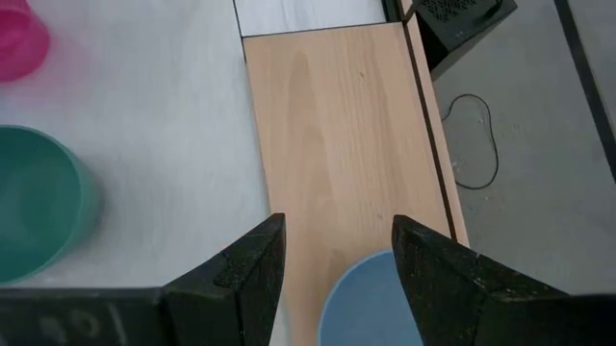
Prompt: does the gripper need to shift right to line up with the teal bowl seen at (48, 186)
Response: No.

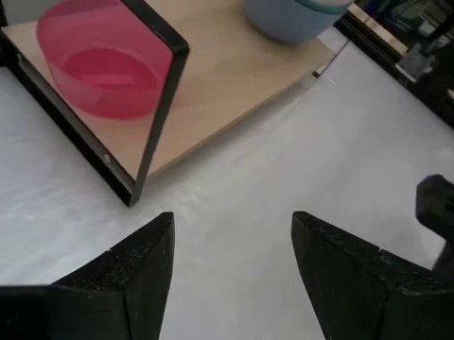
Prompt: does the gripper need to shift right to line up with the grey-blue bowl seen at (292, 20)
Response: Yes.

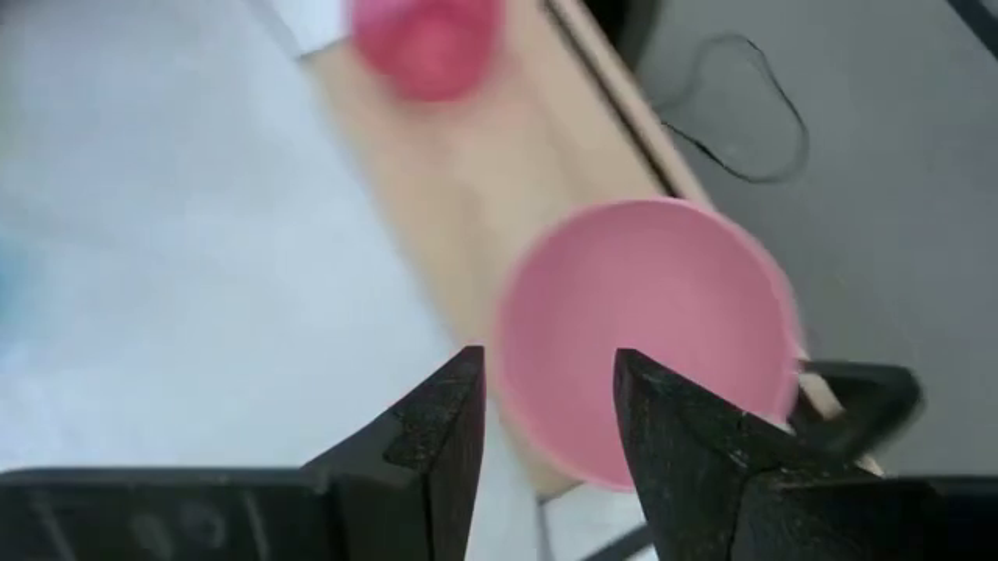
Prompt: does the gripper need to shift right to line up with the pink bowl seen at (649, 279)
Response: Yes.

